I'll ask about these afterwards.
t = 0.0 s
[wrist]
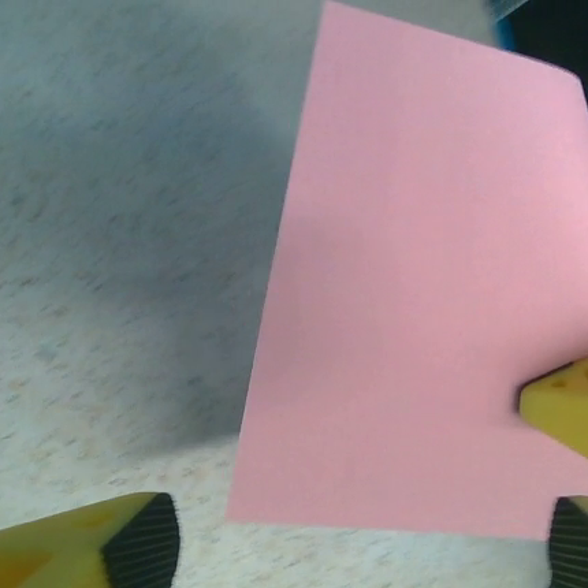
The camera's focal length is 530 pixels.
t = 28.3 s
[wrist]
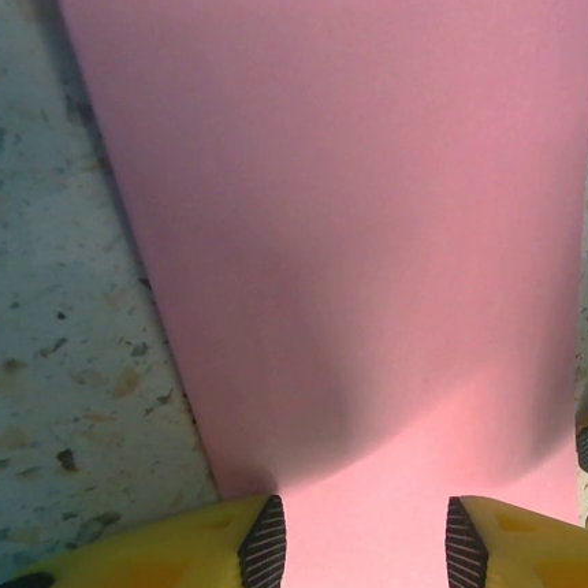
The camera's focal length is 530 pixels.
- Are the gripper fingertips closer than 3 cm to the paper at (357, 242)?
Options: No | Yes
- No
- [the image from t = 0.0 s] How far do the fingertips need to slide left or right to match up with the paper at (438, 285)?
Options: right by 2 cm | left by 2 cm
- right by 2 cm
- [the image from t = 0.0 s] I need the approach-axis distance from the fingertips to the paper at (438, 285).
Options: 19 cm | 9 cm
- 9 cm
